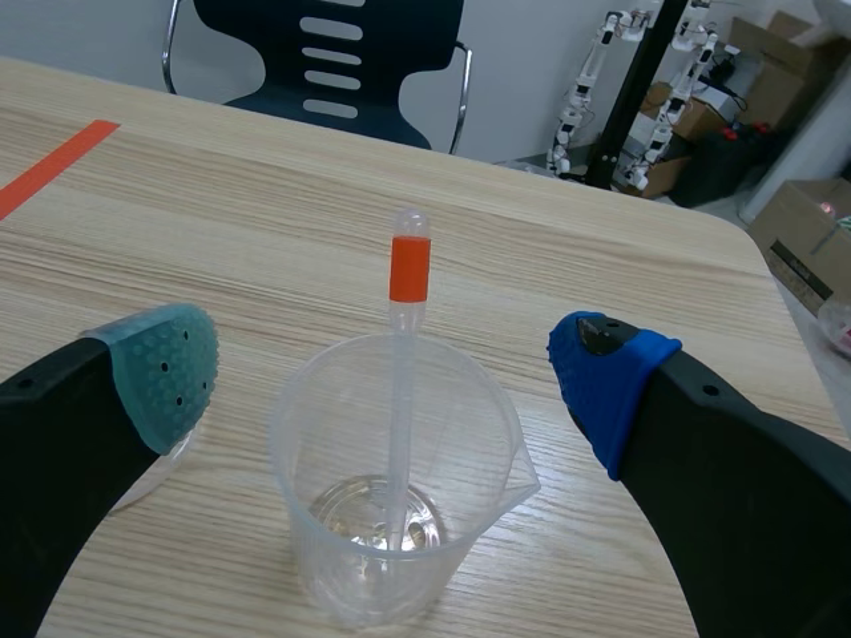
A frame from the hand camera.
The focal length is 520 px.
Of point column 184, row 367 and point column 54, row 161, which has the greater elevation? point column 184, row 367
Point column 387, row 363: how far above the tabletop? 86 mm
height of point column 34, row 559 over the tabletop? 141 mm
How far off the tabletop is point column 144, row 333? 151 mm
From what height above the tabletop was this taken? 231 mm
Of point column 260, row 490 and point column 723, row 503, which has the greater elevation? point column 723, row 503
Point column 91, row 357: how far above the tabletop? 156 mm
